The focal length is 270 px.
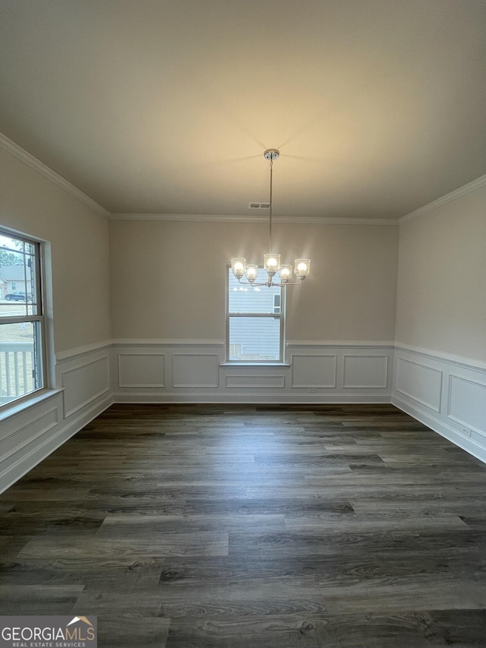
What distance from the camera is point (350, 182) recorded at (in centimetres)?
287

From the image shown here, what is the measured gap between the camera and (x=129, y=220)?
13.1ft

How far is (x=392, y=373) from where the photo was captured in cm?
419

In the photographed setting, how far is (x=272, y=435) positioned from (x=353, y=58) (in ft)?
10.5

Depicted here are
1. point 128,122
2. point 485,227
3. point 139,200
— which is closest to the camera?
point 128,122

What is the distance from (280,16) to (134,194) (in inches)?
98.9

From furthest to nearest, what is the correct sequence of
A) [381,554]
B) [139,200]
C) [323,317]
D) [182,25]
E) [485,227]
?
[323,317] > [139,200] > [485,227] > [381,554] > [182,25]

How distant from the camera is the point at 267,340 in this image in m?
4.25

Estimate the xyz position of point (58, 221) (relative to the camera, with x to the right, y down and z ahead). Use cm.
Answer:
(-196, -109, 287)

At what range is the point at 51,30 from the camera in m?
1.30

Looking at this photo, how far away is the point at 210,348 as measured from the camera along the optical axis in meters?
4.13

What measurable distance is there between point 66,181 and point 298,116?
252 cm

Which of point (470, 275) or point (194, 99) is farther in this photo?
point (470, 275)

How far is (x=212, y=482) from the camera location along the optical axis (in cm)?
228

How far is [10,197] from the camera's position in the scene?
2244 mm

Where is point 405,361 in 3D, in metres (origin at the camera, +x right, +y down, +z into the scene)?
(2.37, 0.56, 3.93)

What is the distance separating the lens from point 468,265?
291 cm

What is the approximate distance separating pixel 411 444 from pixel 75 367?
3.94 metres

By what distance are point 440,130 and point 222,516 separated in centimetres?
321

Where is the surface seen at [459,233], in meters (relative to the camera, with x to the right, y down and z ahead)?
(2.44, -1.02, 3.04)

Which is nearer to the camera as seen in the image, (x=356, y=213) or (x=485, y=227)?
(x=485, y=227)

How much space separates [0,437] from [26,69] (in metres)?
2.52

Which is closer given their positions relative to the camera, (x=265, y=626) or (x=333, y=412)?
(x=265, y=626)
